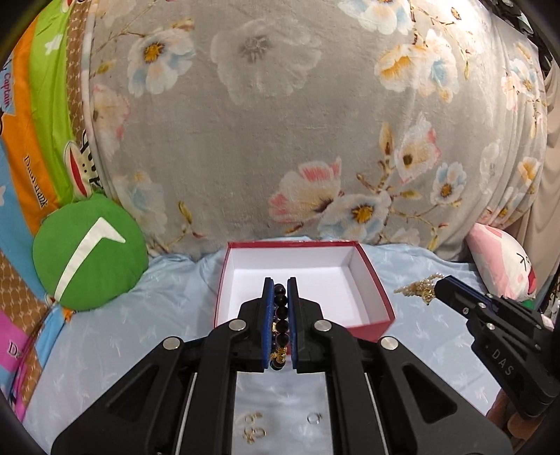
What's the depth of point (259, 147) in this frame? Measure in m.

0.439m

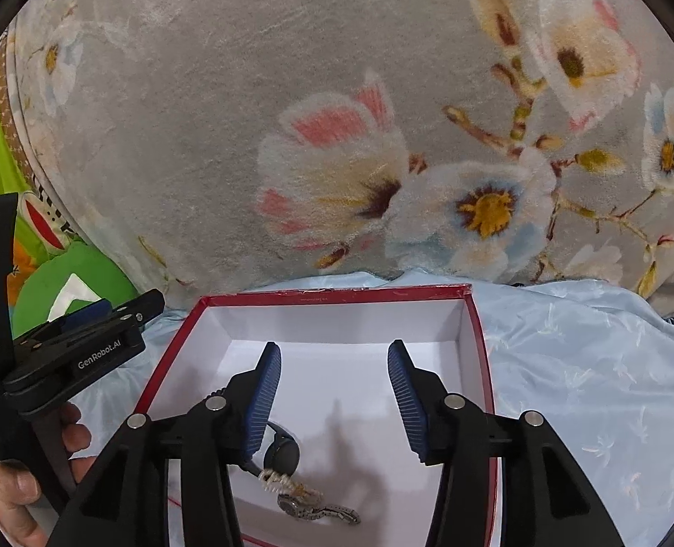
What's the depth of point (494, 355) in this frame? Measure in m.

0.273m

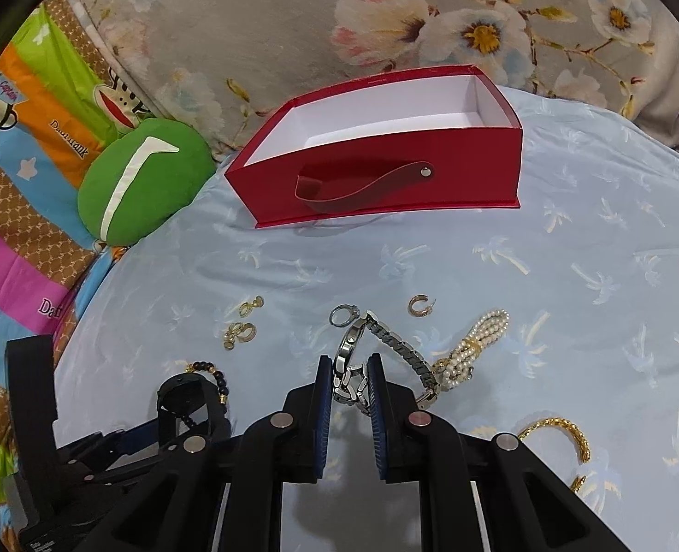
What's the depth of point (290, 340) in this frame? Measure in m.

0.226m

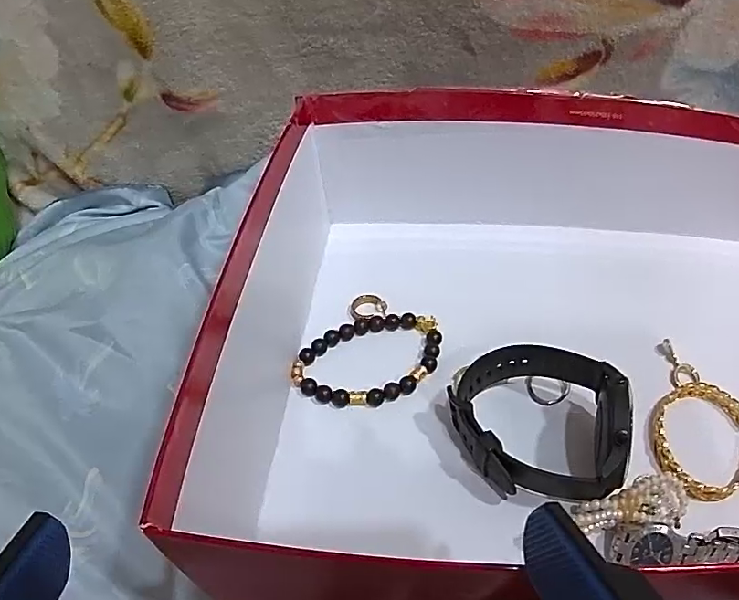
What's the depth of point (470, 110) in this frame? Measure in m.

0.288m

